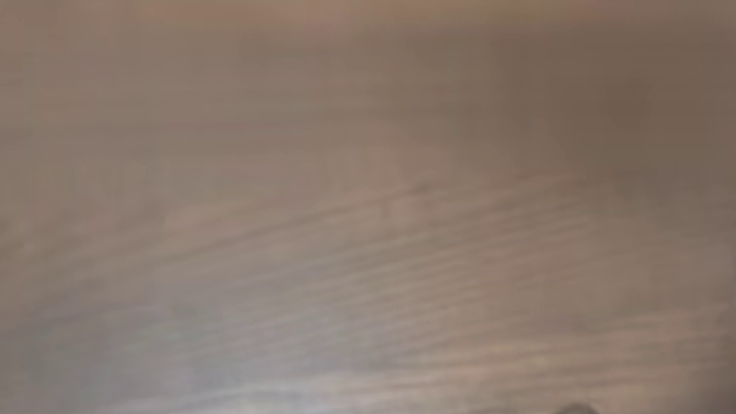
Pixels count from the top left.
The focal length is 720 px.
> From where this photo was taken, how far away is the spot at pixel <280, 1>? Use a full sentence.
Along the camera's viewing axis, the spot at pixel <280, 1> is 56.7 centimeters out.
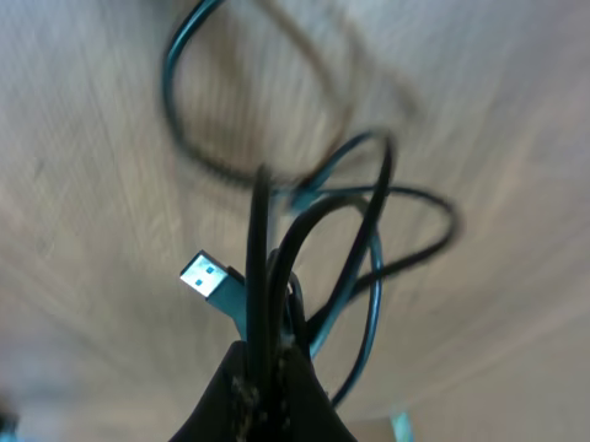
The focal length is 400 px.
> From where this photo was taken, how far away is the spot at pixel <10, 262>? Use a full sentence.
Along the camera's viewing axis, the spot at pixel <10, 262> is 23.8 centimeters out.
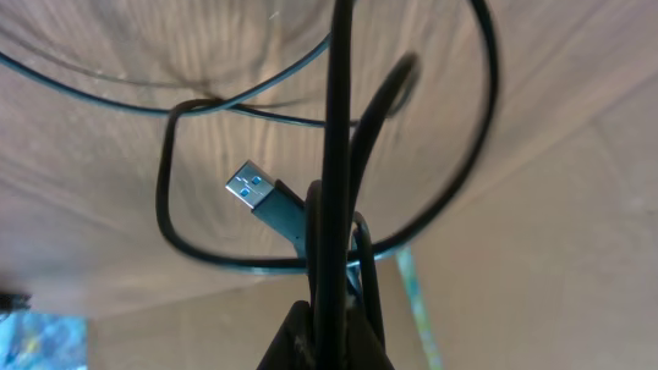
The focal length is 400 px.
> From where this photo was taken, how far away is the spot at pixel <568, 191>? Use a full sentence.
Along the camera's viewing axis, the spot at pixel <568, 191> is 51.1 centimeters out.
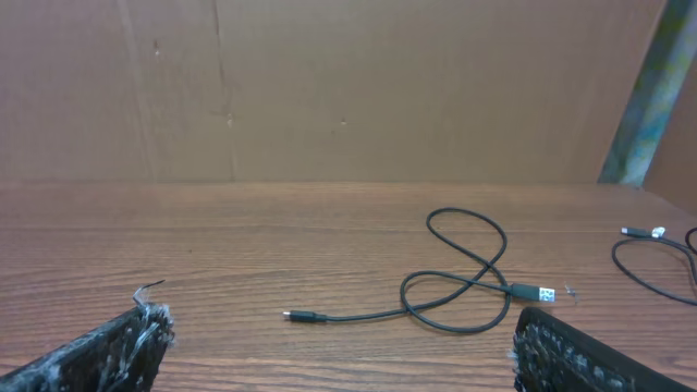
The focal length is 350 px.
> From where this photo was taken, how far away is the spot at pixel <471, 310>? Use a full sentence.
Along the camera's viewing axis, the spot at pixel <471, 310> is 35.2 centimeters out.
